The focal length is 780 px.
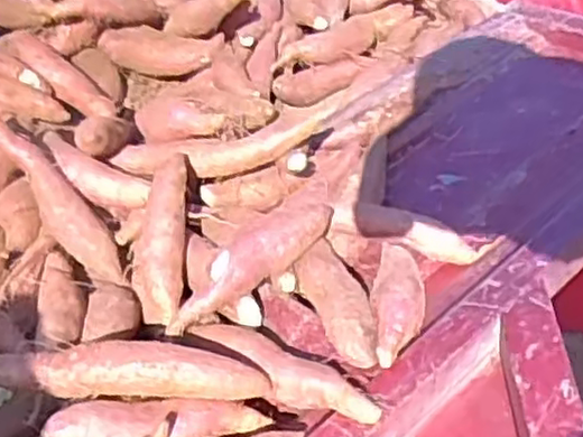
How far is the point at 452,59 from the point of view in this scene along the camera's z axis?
3.139 feet

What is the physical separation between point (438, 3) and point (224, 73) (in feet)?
1.20

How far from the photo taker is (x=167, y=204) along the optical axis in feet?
2.15

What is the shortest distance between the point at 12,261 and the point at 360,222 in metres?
0.30

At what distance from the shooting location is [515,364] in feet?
1.80

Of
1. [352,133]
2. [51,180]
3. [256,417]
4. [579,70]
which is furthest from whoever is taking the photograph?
[579,70]

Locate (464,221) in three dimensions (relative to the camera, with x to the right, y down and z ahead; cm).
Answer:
(16.3, 0.3, 72.5)

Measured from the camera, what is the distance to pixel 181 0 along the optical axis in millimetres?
975

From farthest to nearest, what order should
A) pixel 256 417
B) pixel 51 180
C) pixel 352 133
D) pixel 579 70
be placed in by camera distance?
1. pixel 579 70
2. pixel 352 133
3. pixel 51 180
4. pixel 256 417

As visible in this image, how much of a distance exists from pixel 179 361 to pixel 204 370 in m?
0.02

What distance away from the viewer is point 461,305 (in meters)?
0.61

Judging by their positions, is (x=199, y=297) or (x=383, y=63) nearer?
(x=199, y=297)

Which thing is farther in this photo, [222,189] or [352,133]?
[352,133]

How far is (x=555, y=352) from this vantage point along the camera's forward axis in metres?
0.55

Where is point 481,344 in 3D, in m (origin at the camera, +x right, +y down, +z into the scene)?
(0.148, 0.098, 0.599)

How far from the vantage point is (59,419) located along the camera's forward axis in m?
0.51

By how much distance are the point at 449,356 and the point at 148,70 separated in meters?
0.59

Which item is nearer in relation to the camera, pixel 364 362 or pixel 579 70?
pixel 364 362

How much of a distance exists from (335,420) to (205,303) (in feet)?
0.42

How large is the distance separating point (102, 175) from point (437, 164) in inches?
13.45

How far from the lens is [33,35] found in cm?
91.1

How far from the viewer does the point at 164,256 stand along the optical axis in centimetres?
62.9

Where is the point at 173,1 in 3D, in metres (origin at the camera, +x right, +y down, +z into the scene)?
(-0.144, -0.266, 0.972)
